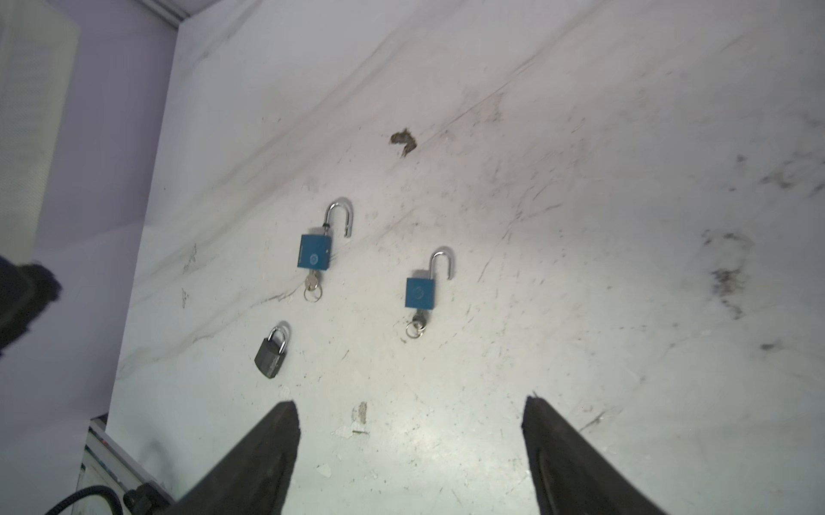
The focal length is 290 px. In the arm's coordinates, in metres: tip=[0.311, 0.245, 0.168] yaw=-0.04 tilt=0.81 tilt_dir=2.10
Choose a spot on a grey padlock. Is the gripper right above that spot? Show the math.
Grey padlock: at (270, 356)
Where the gripper would land: (500, 352)
Error right in the image ≈ -0.241 m
Error up in the image ≈ -0.016 m
Image right, in the arm's axes = (cos(yaw), sin(yaw)) = (cos(-0.04), sin(-0.04)) = (0.999, -0.040)
Image up, in the arm's axes = (-sin(yaw), cos(yaw)) = (0.040, 0.999)
Move = error right × image right + error up × image up = -0.241 × (0.999, -0.040) + (-0.016) × (0.040, 0.999) = (-0.241, -0.006) m
New position = tip + move = (0.311, 0.245) + (-0.241, -0.006) = (0.070, 0.239) m
Length of the move = √((-0.241)² + (-0.006)²) = 0.241 m
Lined up (within 0.02 m)? 0.241 ≥ 0.02, so no
